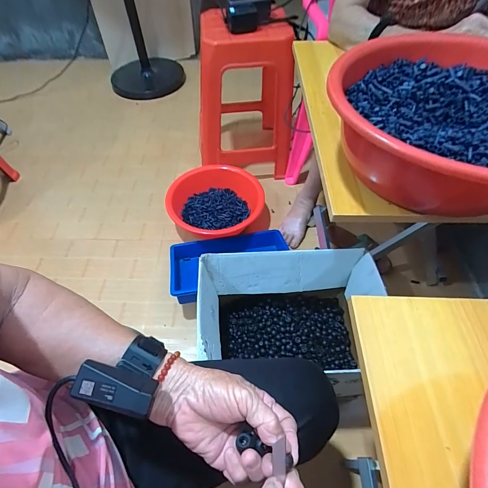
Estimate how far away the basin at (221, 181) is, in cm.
105.5
